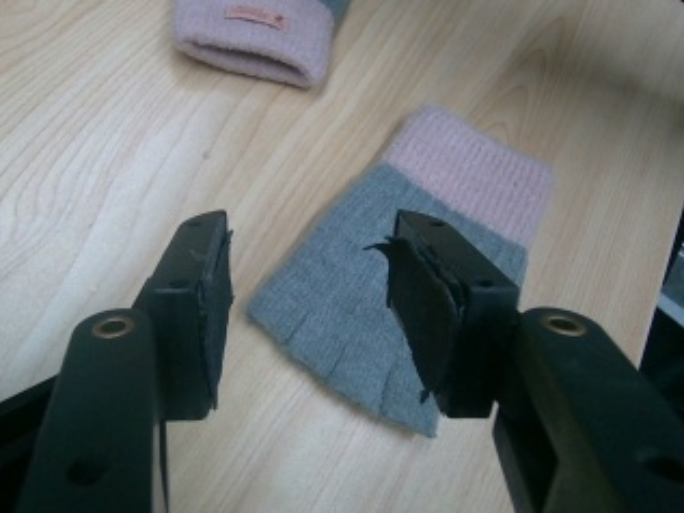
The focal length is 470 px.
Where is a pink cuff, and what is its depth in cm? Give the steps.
Pixel: (262, 37)
Edges: (178, 44), (331, 44)
Apparent size = 331 - 178 = 153 px
Actual size ≈ 7.9 cm
Distance = focal length · actual size / apparent size = 470 · 7.9 / 153 = 24.3 cm
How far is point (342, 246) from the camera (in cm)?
21.0
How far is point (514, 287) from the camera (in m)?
0.077
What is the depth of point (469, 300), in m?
0.077
